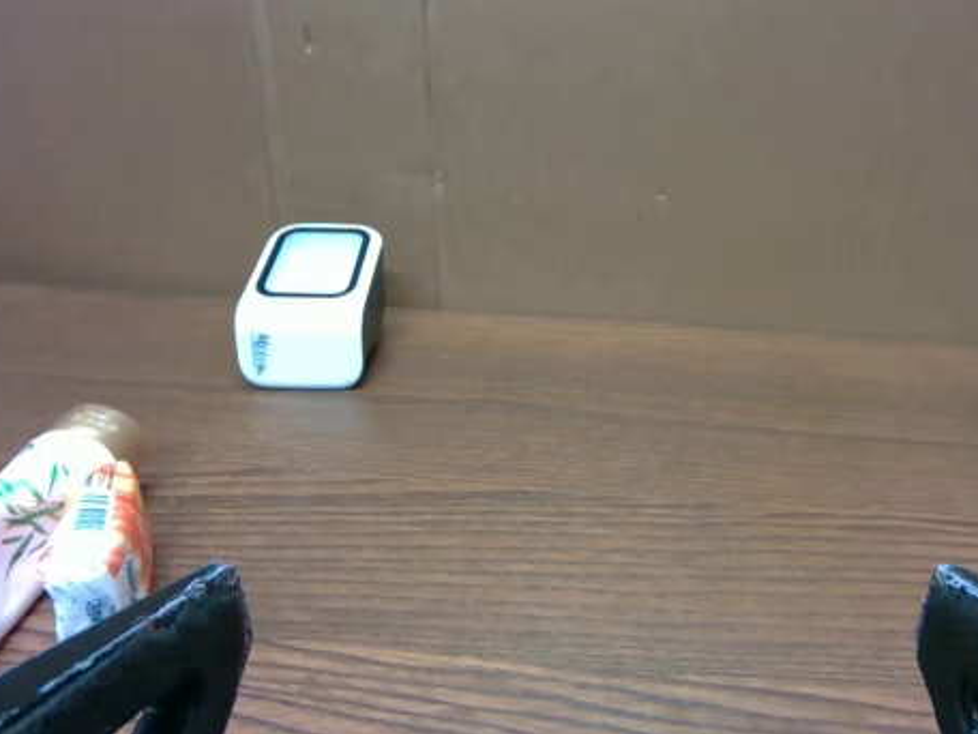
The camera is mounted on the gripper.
The approach-axis offset between the TCP and the snack bag @ <97, 561> is 6 inches.
Compared with the fingertips, the snack bag @ <97, 561> sits off to the side by 8 inches to the left.
